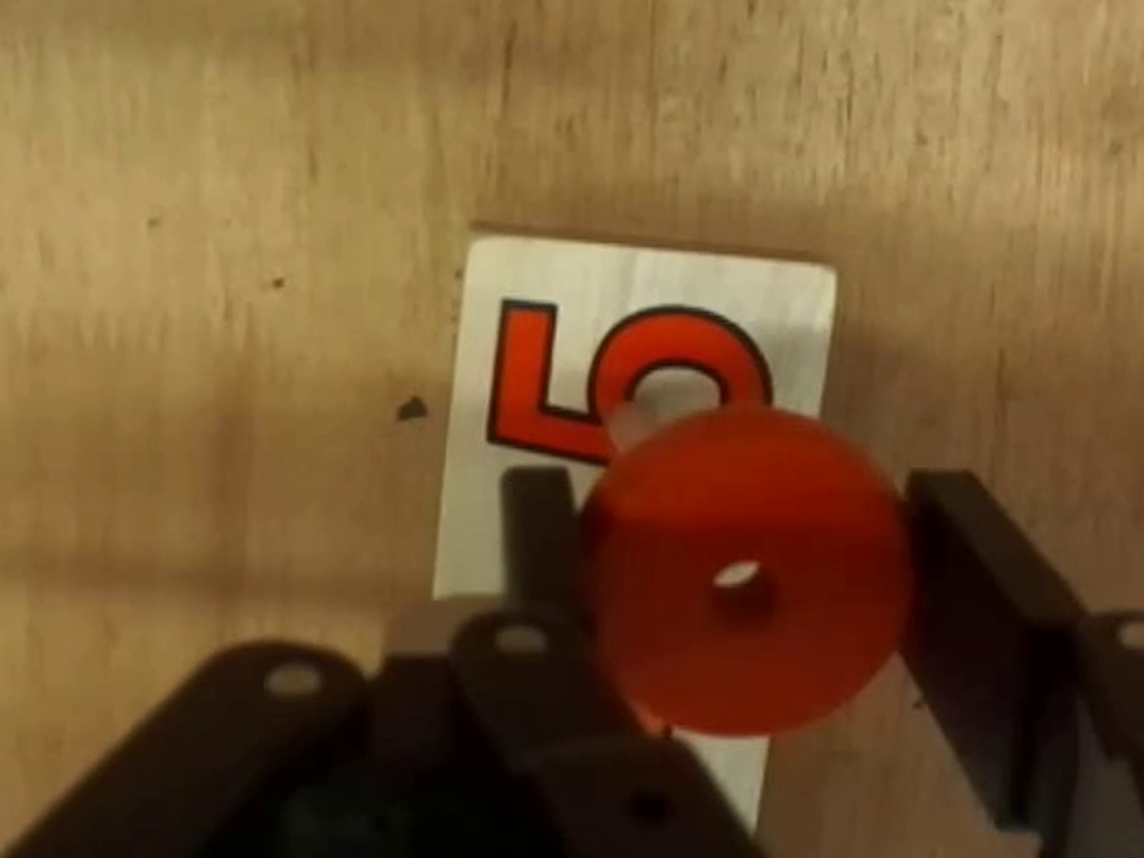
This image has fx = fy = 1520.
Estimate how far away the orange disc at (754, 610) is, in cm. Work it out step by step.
Physical size ≈ 3.5 cm
Edges: (718, 407), (777, 732)
Size in pixels = √((777 − 718)² + (732 − 407)²) = 330 px
Distance from the camera = focal length × physical size / size in pixels = 1520 × 3.5 / 330 = 16.1 cm
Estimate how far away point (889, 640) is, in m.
0.161
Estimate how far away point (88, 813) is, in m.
0.103
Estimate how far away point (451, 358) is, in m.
0.230
